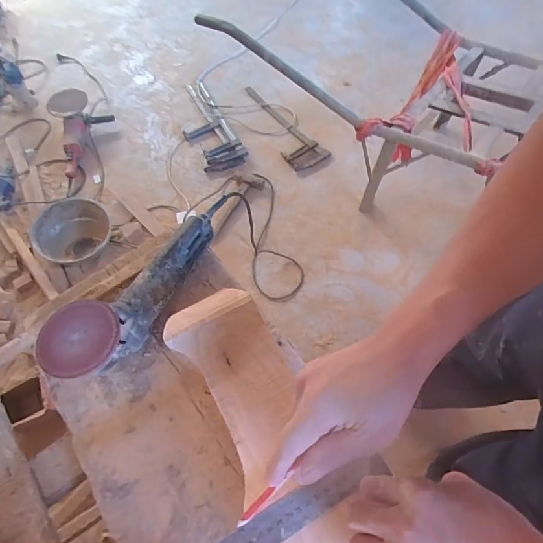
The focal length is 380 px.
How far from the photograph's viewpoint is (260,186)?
155.3 cm

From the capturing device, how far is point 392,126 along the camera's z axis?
1.184 metres

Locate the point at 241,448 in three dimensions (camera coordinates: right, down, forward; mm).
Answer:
(-31, 182, 389)

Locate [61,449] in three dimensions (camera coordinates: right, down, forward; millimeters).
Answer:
(-292, 247, 526)

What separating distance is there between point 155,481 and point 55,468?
0.520 feet

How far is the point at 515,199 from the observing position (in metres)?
0.285

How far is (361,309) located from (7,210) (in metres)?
1.374

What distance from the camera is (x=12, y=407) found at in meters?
1.073

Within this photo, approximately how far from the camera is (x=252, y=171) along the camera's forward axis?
156.1 cm

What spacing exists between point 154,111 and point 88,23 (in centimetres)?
76.0

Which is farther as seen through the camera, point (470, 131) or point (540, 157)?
point (470, 131)

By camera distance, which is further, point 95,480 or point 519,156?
point 95,480

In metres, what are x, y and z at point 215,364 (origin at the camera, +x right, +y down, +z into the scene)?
(-0.064, 0.107, 0.434)

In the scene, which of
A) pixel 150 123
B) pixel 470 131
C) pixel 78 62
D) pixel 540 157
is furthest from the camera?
pixel 78 62

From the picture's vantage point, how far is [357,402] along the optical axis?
0.272 m

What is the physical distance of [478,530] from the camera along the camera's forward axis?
256mm

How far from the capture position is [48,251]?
4.442 ft

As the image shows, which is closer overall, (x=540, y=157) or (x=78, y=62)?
(x=540, y=157)

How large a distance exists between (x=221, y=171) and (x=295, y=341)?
793 millimetres

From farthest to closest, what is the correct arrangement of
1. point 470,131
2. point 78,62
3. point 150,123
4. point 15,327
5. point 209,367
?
1. point 78,62
2. point 150,123
3. point 15,327
4. point 470,131
5. point 209,367

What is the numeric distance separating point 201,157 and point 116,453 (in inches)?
53.84

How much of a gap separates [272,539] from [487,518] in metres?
0.178

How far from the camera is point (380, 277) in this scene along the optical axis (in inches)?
54.43
